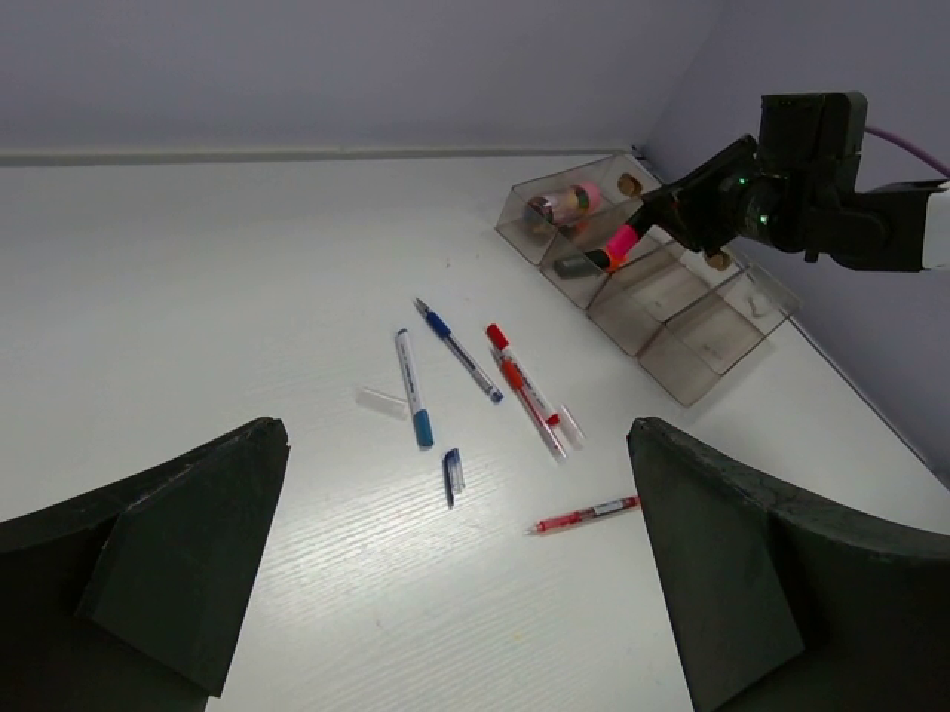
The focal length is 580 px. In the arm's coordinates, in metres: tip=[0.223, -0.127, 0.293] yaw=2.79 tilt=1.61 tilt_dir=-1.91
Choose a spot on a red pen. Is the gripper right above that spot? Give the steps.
Red pen: at (569, 518)
Spot straight below the gripper: (329, 681)
Offset right in the picture ≈ 0.172 m
Offset up in the picture ≈ 0.131 m
Picture right, in the arm's axes = (cos(yaw), sin(yaw)) = (cos(2.79), sin(2.79)) = (-0.939, 0.344)
Picture up, in the arm's axes = (-sin(yaw), cos(yaw)) = (-0.344, -0.939)
Move = offset right × picture right + offset up × picture up = 0.172 × (-0.939, 0.344) + 0.131 × (-0.344, -0.939) = (-0.207, -0.064) m
New position = tip + move = (0.223, -0.127) + (-0.207, -0.064) = (0.016, -0.191) m
Length of the move = √((-0.207)² + (-0.064)²) = 0.217 m
Lined up (within 0.02 m)? 0.217 ≥ 0.02, so no
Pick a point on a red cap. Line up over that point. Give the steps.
Red cap: at (499, 341)
Spot straight below the gripper: (329, 681)
Offset right in the picture ≈ 0.115 m
Offset up in the picture ≈ 0.311 m
Picture right, in the arm's axes = (cos(yaw), sin(yaw)) = (cos(2.79), sin(2.79)) = (-0.939, 0.344)
Picture up, in the arm's axes = (-sin(yaw), cos(yaw)) = (-0.344, -0.939)
Move = offset right × picture right + offset up × picture up = 0.115 × (-0.939, 0.344) + 0.311 × (-0.344, -0.939) = (-0.215, -0.252) m
New position = tip + move = (0.223, -0.127) + (-0.215, -0.252) = (0.008, -0.379) m
Length of the move = √((-0.215)² + (-0.252)²) = 0.331 m
Already lined up (within 0.02 m)? 0.331 ≥ 0.02, so no
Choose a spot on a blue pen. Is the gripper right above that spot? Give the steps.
Blue pen: at (440, 327)
Spot straight below the gripper: (329, 681)
Offset right in the picture ≈ 0.054 m
Offset up in the picture ≈ 0.312 m
Picture right, in the arm's axes = (cos(yaw), sin(yaw)) = (cos(2.79), sin(2.79)) = (-0.939, 0.344)
Picture up, in the arm's axes = (-sin(yaw), cos(yaw)) = (-0.344, -0.939)
Move = offset right × picture right + offset up × picture up = 0.054 × (-0.939, 0.344) + 0.312 × (-0.344, -0.939) = (-0.158, -0.274) m
New position = tip + move = (0.223, -0.127) + (-0.158, -0.274) = (0.065, -0.401) m
Length of the move = √((-0.158)² + (-0.274)²) = 0.316 m
Lined up (within 0.02 m)? 0.316 ≥ 0.02, so no
